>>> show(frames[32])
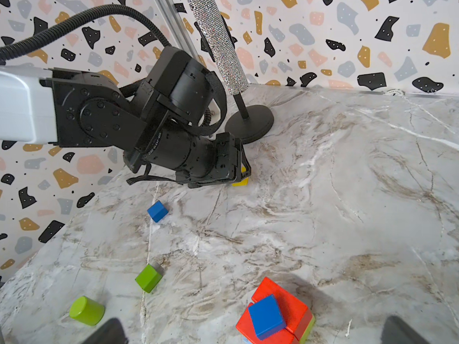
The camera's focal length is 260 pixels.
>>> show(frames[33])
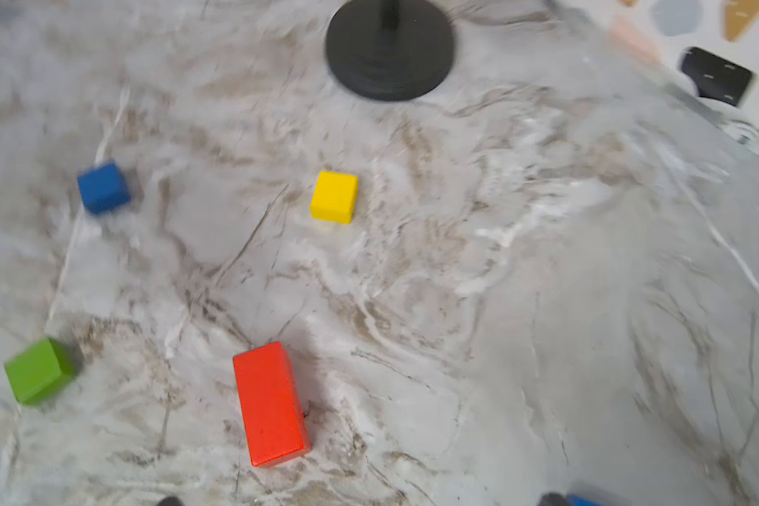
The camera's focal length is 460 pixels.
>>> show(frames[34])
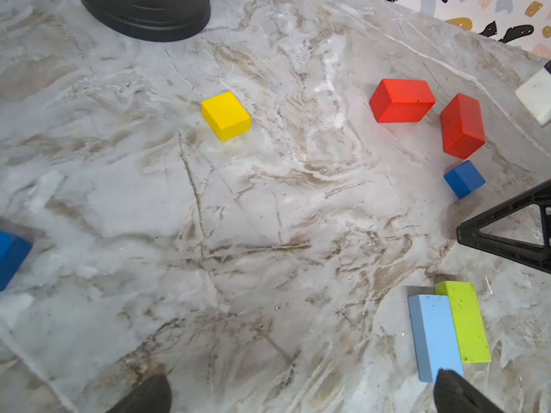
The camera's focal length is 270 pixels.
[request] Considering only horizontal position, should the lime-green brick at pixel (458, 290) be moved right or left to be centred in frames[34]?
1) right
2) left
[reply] 2
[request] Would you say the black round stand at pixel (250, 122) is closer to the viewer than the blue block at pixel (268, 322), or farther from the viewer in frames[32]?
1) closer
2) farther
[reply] 2
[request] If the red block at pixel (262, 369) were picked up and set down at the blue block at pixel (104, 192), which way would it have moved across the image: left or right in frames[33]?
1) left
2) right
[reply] 1
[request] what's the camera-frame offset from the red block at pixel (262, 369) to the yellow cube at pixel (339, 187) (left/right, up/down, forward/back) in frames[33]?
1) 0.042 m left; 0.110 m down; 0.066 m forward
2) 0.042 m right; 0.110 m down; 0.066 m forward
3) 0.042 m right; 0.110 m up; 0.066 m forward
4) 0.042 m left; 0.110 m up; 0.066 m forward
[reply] 3
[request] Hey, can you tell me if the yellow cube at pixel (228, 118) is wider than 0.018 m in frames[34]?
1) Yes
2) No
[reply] 1
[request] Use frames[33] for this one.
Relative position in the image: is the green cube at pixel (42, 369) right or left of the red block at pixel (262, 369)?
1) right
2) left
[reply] 2
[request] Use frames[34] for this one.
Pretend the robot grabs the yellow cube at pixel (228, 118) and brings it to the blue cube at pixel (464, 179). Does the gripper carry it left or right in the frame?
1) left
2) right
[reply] 2
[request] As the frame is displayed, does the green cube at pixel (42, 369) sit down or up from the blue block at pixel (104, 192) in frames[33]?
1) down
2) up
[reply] 1
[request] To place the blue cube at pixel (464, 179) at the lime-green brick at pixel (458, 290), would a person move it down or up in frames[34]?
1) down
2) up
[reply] 1
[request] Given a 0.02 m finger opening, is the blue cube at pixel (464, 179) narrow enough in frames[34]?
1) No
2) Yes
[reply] 1
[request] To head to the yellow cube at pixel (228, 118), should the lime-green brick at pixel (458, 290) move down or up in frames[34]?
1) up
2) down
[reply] 1
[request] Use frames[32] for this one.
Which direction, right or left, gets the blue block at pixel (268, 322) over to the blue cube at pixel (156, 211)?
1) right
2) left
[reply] 2
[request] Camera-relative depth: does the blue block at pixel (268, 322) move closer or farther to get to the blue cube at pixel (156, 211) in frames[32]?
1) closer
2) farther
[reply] 2
